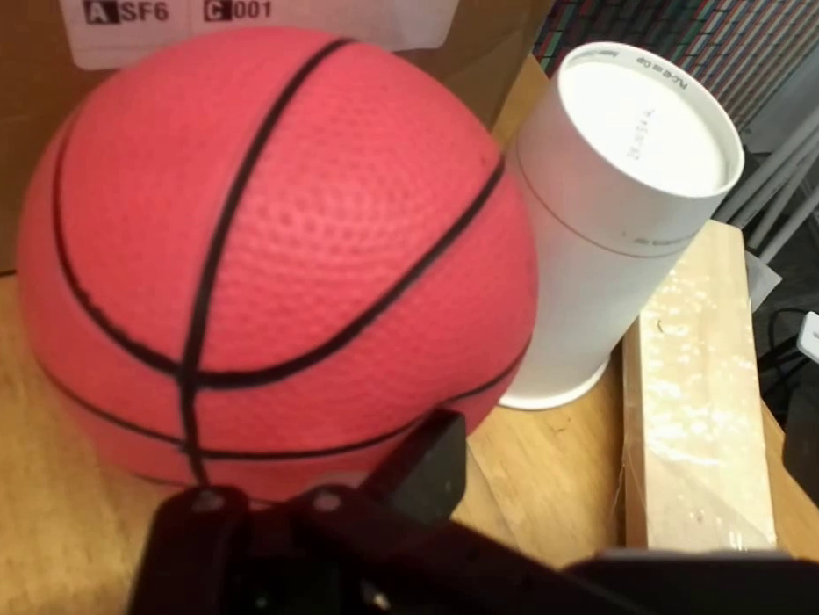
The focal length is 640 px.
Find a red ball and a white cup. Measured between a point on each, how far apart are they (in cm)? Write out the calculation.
Red ball: at (276, 251), depth ≈ 11.0 cm
White cup: at (623, 161), depth ≈ 16.9 cm
Offset in the image plane ≈ 7.7 cm
Depth offset = 16.9 − 11.0 = 5.9 cm
Straight-line distance = √(offset in the image plane² + depth offset²) = √(7.7² + 5.9²) = 9.7 cm
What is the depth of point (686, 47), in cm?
113.7
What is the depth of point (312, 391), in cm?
11.9
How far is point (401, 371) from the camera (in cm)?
12.5
